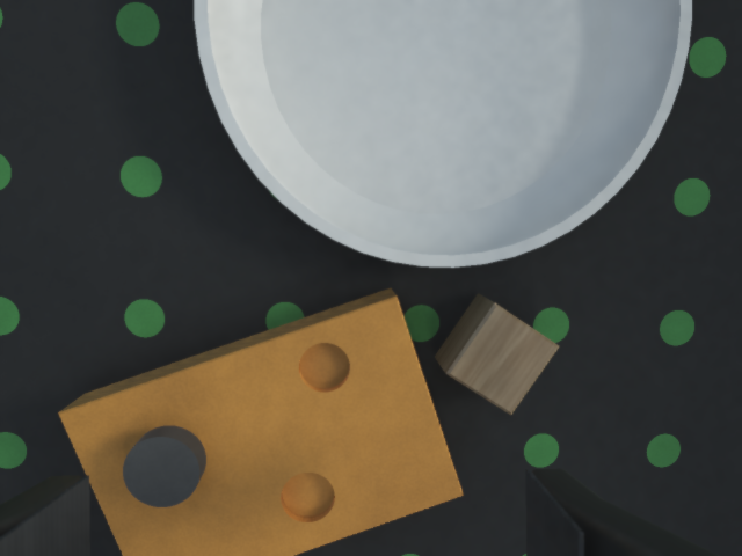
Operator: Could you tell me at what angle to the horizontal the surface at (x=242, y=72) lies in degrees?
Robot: 39
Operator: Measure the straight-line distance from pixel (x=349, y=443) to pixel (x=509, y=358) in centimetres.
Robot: 6
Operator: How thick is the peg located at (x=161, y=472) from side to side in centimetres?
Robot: 2
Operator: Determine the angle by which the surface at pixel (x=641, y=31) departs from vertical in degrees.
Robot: 48
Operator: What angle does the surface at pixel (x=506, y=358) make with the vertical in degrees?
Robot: 90
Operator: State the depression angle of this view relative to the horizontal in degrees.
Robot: 82
